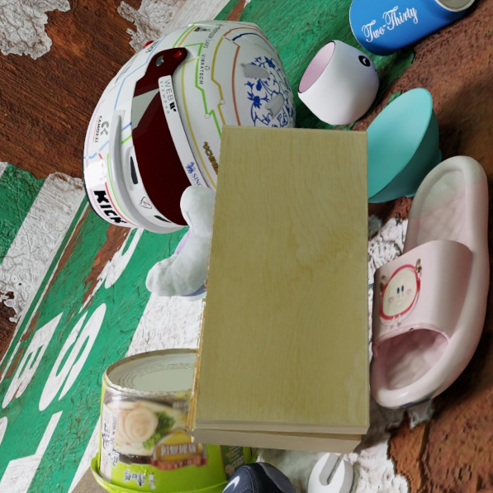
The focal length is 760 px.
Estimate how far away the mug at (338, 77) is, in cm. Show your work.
Edges: (362, 51), (318, 118)
Actual size across the view: about 9.5 cm
Apparent size = sqrt((362 - 318)^2 + (118 - 51)^2) = 80 px
Depth = focal length * actual size / apparent size = 760 * 9.5 / 80 = 90.2 cm
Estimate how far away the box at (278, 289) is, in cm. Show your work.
Edges: (293, 128), (278, 448)
Actual size across the view: about 25.0 cm
Apparent size = sqrt((293 - 278)^2 + (448 - 128)^2) = 320 px
Depth = focal length * actual size / apparent size = 760 * 25.0 / 320 = 59.4 cm
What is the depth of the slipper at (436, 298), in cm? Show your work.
Edges: (436, 166), (429, 399)
Actual size across the view: about 17.5 cm
Apparent size = sqrt((436 - 429)^2 + (399 - 166)^2) = 233 px
Depth = focal length * actual size / apparent size = 760 * 17.5 / 233 = 57.1 cm
